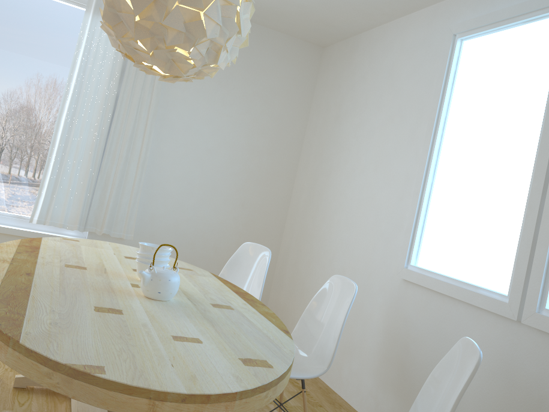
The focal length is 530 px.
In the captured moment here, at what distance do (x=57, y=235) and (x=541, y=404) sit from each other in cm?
350

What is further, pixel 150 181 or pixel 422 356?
pixel 150 181

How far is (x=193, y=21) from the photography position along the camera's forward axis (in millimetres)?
1985

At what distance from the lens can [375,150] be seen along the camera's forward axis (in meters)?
3.82

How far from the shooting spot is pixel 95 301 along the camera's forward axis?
6.03 feet

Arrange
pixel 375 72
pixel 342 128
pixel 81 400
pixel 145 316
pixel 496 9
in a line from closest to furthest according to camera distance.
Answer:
pixel 81 400 → pixel 145 316 → pixel 496 9 → pixel 375 72 → pixel 342 128

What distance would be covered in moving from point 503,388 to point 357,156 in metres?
2.03

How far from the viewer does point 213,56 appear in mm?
2116

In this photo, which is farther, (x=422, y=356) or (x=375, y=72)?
(x=375, y=72)

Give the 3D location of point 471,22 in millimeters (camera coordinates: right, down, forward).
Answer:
(1150, -1070, 3038)

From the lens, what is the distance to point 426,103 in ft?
11.0

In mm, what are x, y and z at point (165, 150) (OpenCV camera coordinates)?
(-927, -475, 4527)

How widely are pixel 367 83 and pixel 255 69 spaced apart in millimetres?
1143

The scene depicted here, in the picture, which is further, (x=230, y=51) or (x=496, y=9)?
(x=496, y=9)

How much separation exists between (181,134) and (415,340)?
2.60 m

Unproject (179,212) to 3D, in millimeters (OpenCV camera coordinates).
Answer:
(-826, 53, 4621)

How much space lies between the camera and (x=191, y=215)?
4662 millimetres

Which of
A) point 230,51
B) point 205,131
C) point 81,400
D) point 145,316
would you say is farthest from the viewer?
point 205,131

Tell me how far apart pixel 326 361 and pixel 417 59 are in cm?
216

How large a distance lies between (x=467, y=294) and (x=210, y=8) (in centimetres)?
184

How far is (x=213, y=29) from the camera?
2.02 metres

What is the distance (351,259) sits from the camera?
3836 millimetres

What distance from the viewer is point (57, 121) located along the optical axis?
13.7 ft
